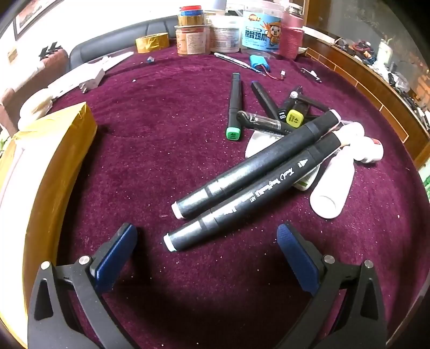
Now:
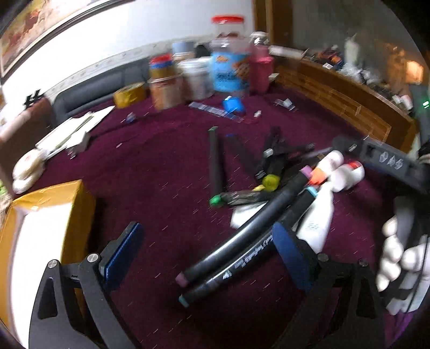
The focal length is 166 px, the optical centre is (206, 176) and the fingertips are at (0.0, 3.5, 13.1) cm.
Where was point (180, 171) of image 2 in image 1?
[195, 104]
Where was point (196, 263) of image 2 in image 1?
[195, 192]
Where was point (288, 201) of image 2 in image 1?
[312, 138]
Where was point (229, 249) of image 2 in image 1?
[238, 178]
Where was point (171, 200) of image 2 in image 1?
[181, 128]
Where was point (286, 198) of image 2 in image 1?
[310, 133]
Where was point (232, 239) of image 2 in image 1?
[243, 167]
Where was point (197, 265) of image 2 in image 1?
[196, 194]
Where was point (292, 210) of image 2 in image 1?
[316, 148]
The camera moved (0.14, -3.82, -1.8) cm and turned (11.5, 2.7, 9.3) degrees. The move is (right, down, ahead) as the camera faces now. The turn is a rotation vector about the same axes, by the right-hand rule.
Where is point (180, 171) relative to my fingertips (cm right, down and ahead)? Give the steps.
Same point in image 1: (195, 104)
Lens distortion: too large to triangulate
Depth ≈ 22.3 cm
Right of the camera = (x − centre x) × depth ÷ focal length = (180 − 206) × 22.3 ÷ 166 = -3.5 cm
Down from the camera = (y − centre y) × depth ÷ focal length = (171 − 176) × 22.3 ÷ 166 = -0.7 cm
Offset = (right, down, depth) − fingertips = (-3.5, -0.7, 22.3) − (0.0, 3.5, 13.1) = (-3.5, -4.2, 9.2) cm
Between the fingers? no
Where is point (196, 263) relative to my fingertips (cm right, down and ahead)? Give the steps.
Same point in image 1: (195, 192)
Lens distortion: too large to triangulate
Depth ≈ 12.1 cm
Right of the camera ≈ -0.8 cm
Down from the camera ≈ 7.1 cm
Offset = (right, down, depth) − fingertips = (-0.8, 7.1, 12.1) − (0.0, 3.5, 13.1) = (-0.8, 3.6, -1.0) cm
Between the fingers? no
